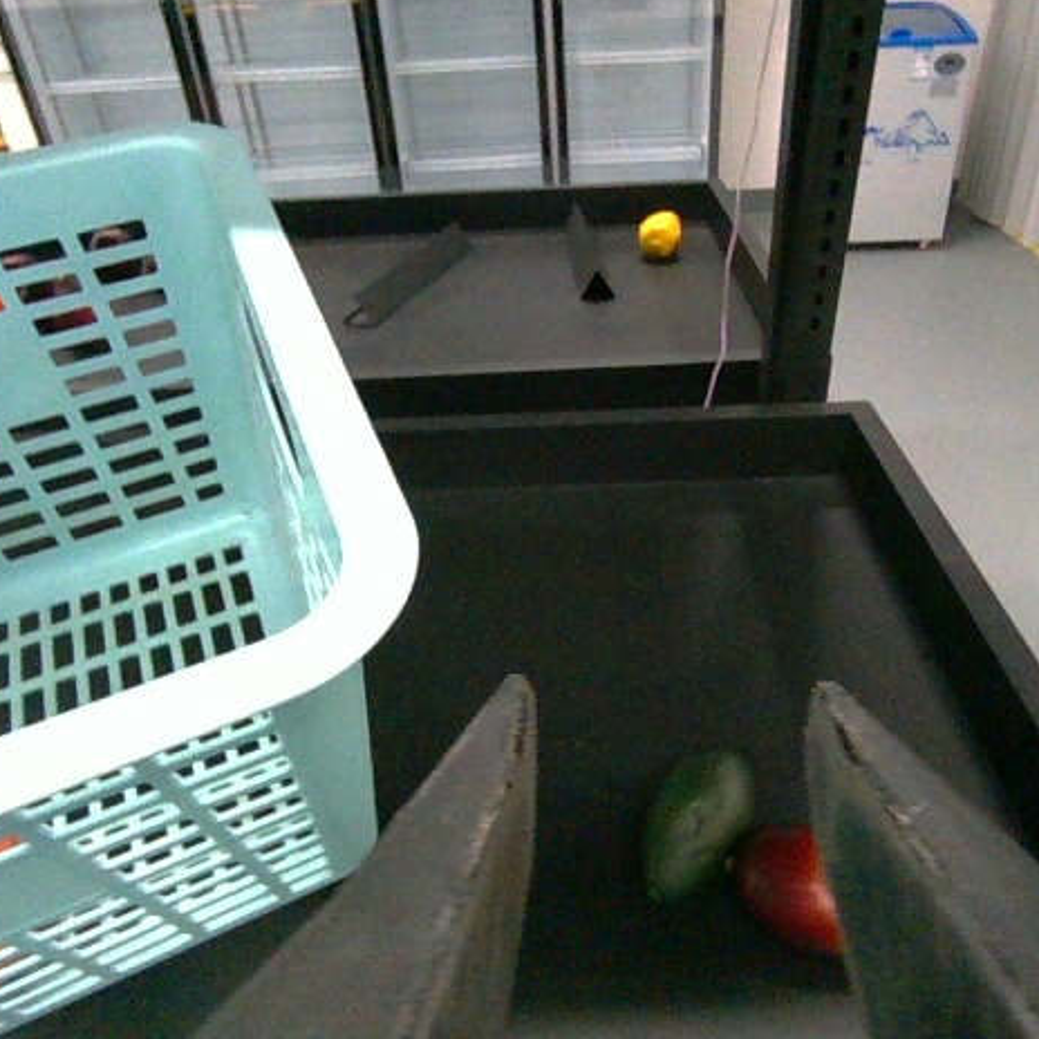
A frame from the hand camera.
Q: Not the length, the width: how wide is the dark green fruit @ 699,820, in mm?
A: Probably around 49 mm.
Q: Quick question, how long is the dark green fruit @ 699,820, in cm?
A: Somewhere around 9.0 cm.
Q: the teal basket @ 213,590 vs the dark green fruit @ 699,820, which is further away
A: The dark green fruit is the farther one.
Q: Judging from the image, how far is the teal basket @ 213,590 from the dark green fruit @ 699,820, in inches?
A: Estimated: 11.3 in.
